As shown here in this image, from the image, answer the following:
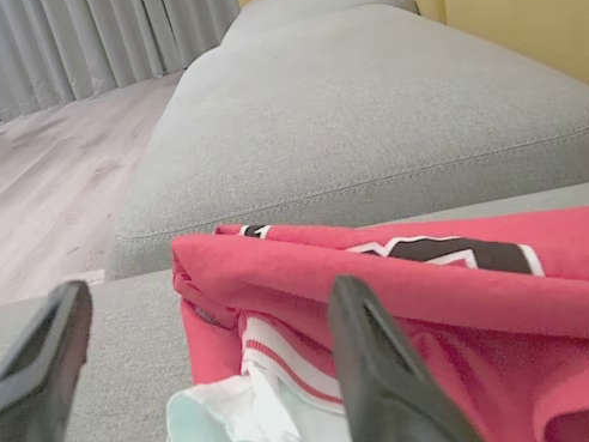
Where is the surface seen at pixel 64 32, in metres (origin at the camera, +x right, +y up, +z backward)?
(-1.404, 1.154, -3.487)

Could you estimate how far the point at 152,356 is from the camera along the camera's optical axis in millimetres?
301

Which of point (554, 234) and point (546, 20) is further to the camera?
point (546, 20)

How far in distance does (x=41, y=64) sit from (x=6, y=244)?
2333 millimetres

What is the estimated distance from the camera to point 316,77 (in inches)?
33.08

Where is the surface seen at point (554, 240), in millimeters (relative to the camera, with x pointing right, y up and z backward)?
(83, -7, -204)

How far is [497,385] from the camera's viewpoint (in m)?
0.190

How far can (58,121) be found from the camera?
10.255 ft

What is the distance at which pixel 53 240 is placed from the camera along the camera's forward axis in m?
1.555

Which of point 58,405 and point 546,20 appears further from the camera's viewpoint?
point 546,20

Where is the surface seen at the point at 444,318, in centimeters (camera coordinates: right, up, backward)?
(4.5, -3.0, -18.8)

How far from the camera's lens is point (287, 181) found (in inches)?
23.46

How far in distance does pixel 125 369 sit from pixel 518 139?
0.437 m

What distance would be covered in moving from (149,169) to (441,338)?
1.886ft

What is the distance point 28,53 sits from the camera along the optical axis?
3521 millimetres

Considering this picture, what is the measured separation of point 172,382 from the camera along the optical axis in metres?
0.275

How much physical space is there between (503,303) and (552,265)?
0.023 metres

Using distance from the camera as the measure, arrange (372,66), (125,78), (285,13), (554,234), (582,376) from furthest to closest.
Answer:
(125,78) → (285,13) → (372,66) → (554,234) → (582,376)

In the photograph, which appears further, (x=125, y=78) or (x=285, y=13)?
(x=125, y=78)

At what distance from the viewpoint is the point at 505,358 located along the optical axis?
197 mm

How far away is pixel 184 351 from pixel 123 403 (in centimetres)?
4.2

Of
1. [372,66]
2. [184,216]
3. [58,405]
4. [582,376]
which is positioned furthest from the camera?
[372,66]

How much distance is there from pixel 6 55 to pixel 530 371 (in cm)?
397.4
